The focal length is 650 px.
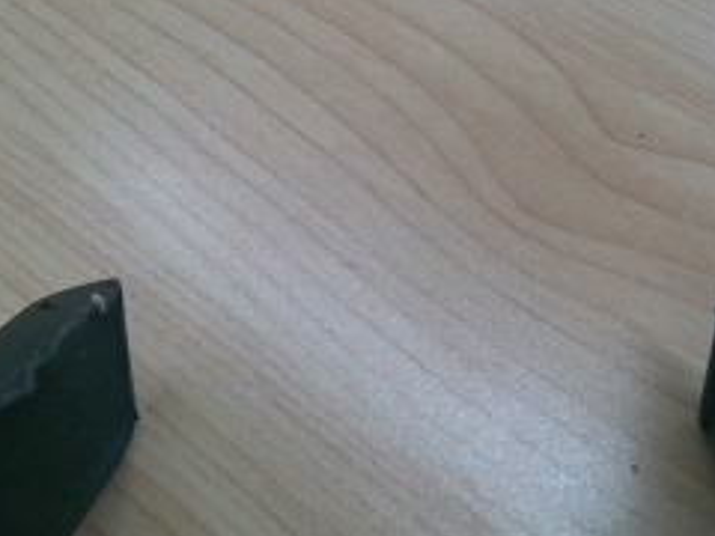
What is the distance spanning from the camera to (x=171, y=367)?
0.105 m

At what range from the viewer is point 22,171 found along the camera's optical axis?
0.123 m

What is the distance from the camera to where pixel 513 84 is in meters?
0.132

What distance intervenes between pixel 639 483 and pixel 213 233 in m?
0.081

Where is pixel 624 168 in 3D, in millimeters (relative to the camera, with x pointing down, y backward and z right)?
(-19, -123, 51)

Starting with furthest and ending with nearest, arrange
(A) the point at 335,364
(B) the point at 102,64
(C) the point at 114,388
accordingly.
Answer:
(B) the point at 102,64
(A) the point at 335,364
(C) the point at 114,388

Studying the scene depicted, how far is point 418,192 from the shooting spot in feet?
0.394

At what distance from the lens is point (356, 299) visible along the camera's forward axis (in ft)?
0.362

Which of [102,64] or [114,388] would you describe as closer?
[114,388]

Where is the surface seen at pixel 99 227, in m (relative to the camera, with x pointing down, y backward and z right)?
(-0.007, -0.117, -0.047)

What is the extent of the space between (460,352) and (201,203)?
54 millimetres

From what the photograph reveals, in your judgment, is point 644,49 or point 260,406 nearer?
point 260,406

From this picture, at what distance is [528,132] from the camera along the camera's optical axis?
127mm

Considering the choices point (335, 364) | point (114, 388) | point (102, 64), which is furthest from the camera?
point (102, 64)

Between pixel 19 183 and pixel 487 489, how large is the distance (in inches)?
3.93

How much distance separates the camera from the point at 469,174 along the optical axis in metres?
0.122

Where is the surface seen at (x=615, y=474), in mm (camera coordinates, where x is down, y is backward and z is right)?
(31, -97, 39)

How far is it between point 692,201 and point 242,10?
10.1 centimetres

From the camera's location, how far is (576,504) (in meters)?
0.095

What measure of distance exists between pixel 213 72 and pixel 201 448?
77mm

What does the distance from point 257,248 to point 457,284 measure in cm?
3.6

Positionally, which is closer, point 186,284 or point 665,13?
point 186,284

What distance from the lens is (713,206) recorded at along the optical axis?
0.119 m
